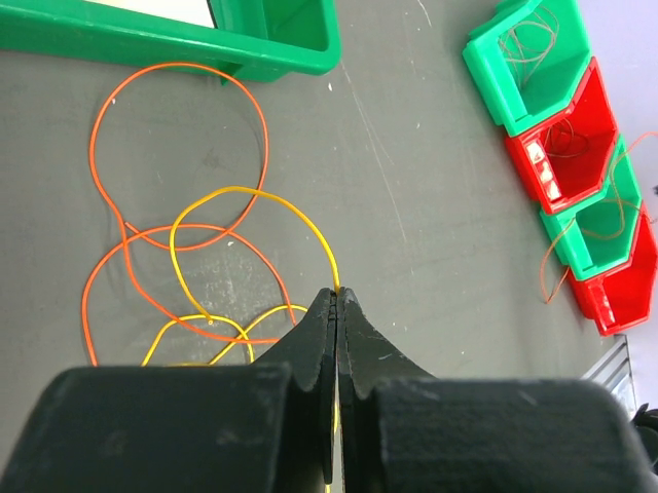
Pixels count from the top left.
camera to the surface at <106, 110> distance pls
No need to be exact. 22 centimeters
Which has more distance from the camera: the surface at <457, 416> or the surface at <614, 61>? the surface at <614, 61>
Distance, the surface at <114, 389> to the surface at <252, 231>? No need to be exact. 25 centimeters
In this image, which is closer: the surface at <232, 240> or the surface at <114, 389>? the surface at <114, 389>
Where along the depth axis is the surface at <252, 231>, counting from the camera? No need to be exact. 28 centimeters
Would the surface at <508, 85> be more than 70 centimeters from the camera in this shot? nope
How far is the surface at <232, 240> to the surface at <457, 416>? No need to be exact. 25 centimeters
